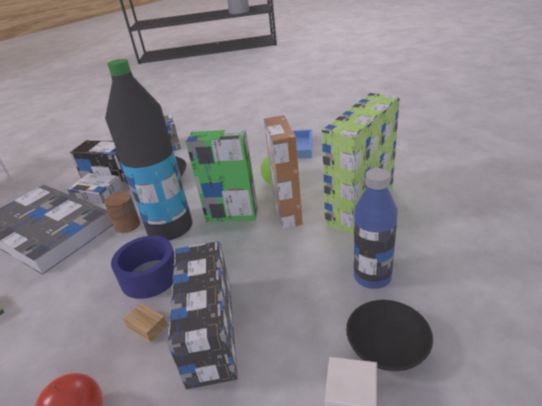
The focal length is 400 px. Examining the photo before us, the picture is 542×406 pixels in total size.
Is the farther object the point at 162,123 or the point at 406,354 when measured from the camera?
the point at 162,123

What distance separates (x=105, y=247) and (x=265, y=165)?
1.116 ft

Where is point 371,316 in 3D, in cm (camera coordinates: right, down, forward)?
(13.4, 15.2, 54.1)

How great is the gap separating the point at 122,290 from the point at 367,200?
0.40 metres

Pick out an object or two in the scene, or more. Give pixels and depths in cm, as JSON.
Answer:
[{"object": "box", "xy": [201, 317], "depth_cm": 47.0}, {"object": "cylinder", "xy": [122, 211], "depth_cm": 74.5}, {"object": "bowl", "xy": [389, 335], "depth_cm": 52.2}]

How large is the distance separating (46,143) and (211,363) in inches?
38.32

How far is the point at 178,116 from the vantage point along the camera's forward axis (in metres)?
1.23

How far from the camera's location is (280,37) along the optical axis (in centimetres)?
190.3

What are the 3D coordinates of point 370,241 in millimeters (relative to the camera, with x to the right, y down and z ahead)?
(134, 52, 544)

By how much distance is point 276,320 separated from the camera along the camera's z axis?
566 millimetres

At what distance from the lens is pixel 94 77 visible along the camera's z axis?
168.3 cm

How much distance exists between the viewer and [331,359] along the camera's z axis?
450 millimetres

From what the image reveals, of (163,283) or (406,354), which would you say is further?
(163,283)

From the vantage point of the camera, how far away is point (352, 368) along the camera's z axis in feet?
1.44

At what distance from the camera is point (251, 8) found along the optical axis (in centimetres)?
177.8

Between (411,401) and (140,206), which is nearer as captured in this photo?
(411,401)

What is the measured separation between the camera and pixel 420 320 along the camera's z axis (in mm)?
514

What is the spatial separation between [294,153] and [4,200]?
27.66 inches
